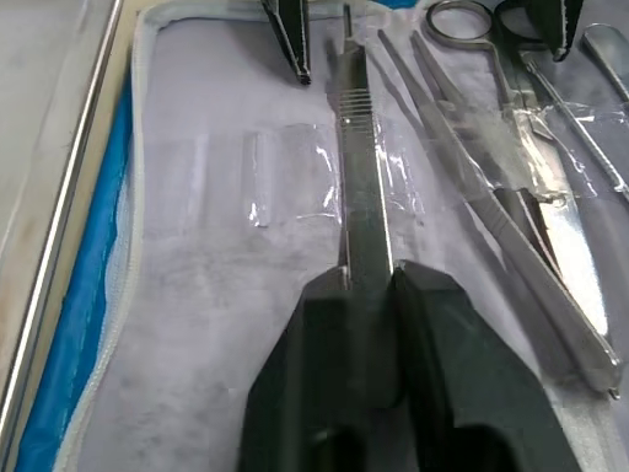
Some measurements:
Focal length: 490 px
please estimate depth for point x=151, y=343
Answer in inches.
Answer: 4.1 inches
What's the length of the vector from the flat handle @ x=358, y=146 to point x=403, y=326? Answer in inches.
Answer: 2.2 inches
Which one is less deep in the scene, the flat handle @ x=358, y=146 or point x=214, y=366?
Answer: point x=214, y=366
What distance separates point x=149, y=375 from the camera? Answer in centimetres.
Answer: 10.0 centimetres
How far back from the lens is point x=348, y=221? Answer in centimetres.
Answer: 11.1 centimetres
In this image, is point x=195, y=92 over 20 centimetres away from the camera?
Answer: nope
